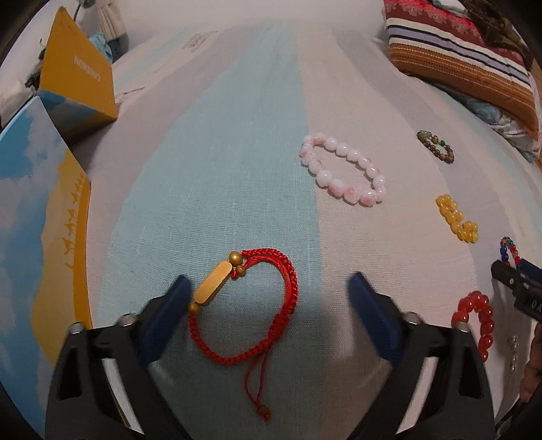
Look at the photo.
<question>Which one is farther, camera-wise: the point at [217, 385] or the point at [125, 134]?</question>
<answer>point at [125, 134]</answer>
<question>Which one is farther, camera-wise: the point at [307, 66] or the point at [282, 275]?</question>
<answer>point at [307, 66]</answer>
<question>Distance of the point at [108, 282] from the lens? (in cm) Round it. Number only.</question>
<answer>11</answer>
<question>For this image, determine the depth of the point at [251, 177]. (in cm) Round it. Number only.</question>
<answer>15</answer>
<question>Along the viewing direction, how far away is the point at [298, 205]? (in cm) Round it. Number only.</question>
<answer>14</answer>
